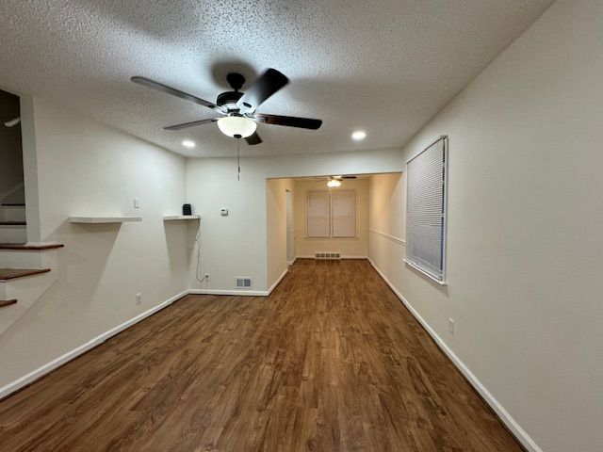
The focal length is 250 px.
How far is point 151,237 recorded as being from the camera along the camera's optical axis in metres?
3.44

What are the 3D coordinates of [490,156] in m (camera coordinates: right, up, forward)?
(1.32, 0.48, 1.72)

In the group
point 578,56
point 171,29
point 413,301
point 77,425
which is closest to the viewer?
point 578,56

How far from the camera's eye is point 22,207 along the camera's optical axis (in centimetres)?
246

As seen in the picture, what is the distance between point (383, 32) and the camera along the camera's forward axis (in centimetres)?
139

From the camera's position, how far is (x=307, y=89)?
6.59ft

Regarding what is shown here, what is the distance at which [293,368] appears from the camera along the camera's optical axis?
220cm

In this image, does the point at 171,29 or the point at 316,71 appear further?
the point at 316,71

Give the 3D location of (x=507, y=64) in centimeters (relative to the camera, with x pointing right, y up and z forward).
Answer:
(128, 100, 153)

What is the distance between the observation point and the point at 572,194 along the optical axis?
1.13 metres

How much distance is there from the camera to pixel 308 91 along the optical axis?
204 centimetres

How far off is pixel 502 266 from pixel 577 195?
641 millimetres

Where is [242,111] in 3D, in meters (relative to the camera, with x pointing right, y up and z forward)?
(-0.44, 0.85, 1.84)

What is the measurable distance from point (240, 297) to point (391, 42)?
3.91 meters

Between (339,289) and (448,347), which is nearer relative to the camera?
(448,347)

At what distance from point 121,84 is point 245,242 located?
8.99 feet

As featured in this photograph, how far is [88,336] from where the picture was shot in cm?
252

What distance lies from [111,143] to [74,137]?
16.0 inches

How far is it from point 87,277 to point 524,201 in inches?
145

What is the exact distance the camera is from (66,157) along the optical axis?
7.62 feet

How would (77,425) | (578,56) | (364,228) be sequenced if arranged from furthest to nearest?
1. (364,228)
2. (77,425)
3. (578,56)

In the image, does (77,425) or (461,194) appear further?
(461,194)

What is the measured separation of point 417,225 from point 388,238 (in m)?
1.77
